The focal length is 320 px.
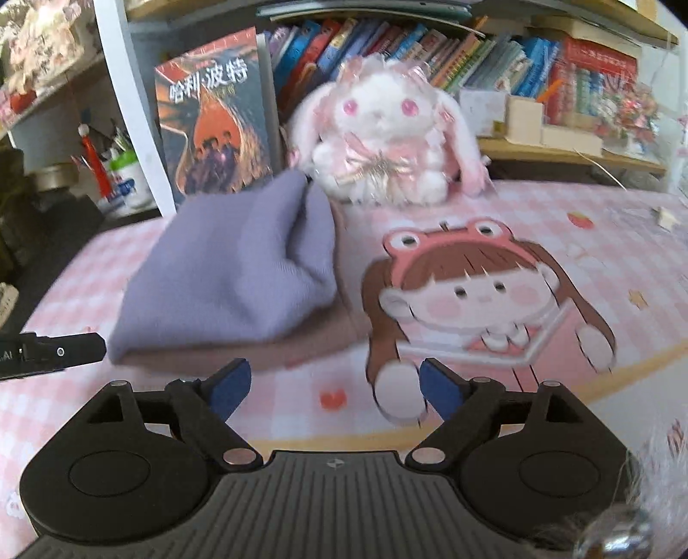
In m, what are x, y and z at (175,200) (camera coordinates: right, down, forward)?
(-0.222, -0.122, 0.406)

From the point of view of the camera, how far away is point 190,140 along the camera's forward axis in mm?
356

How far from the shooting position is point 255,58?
0.287 m

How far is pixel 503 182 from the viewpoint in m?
0.388

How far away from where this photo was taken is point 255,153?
0.344m

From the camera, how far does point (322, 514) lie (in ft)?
0.138

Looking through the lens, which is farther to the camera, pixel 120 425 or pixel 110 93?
pixel 110 93

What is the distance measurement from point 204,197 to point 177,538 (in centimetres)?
35.9

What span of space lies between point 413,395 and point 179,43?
0.707m

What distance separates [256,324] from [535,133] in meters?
0.481

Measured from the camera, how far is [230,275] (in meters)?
0.222

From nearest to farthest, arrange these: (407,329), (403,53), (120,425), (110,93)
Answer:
1. (120,425)
2. (407,329)
3. (403,53)
4. (110,93)

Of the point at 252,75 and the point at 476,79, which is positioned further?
the point at 476,79

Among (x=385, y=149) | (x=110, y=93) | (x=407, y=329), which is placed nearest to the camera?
(x=407, y=329)

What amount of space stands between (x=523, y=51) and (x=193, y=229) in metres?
0.532

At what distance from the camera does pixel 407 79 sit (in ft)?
0.914

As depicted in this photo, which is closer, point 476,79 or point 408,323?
point 408,323

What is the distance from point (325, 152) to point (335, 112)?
0.051 m

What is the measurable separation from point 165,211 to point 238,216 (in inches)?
9.00

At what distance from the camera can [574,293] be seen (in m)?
0.226

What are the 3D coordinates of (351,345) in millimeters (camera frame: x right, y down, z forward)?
(13, 42, 227)

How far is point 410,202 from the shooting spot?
0.353 metres

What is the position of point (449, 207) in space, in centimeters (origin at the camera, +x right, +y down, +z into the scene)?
(13.7, -9.3, 35.0)
